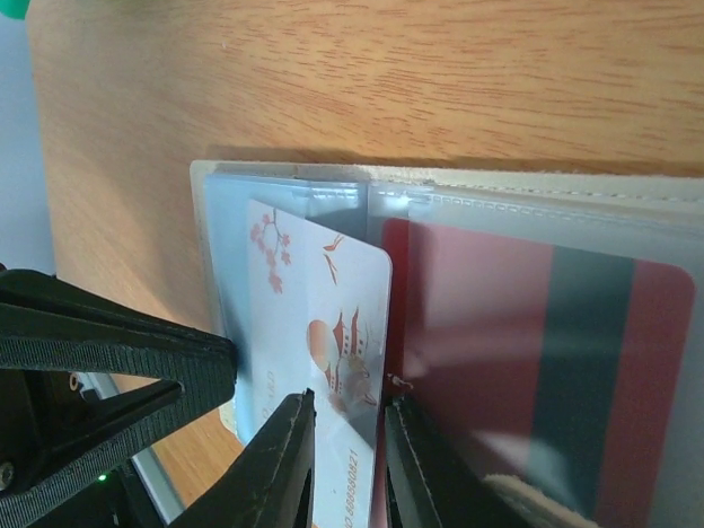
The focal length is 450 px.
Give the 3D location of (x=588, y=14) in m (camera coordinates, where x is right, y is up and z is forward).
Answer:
(0.033, 0.035, 0.062)

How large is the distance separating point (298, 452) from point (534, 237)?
5.5 centimetres

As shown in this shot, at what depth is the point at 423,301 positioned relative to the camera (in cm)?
8.8

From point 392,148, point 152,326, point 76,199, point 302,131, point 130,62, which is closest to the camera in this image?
point 392,148

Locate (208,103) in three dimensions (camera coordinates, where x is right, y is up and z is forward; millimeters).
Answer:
(-49, 55, 150)

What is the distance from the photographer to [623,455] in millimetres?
65

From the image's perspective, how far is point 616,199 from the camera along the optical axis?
6.3cm

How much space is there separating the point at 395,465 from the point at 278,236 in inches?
2.35

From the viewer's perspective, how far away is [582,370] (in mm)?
67

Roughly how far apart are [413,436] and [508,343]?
2.2 cm

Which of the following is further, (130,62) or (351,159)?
(130,62)

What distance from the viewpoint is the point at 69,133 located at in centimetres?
31.4

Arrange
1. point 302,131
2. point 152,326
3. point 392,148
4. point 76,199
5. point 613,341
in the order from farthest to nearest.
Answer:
point 76,199
point 152,326
point 302,131
point 392,148
point 613,341

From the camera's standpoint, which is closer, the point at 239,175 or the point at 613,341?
the point at 613,341

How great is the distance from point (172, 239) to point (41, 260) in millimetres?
431

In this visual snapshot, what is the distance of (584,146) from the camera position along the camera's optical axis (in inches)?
2.58

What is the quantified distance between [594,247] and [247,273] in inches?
3.66

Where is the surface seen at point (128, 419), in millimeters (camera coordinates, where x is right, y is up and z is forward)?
(-68, -47, 133)

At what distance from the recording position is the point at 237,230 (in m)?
0.129

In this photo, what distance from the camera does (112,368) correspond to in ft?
0.399

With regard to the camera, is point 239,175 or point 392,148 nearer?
point 392,148

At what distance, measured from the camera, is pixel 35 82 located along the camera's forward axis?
37.8cm

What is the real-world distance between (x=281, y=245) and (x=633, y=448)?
8.2cm
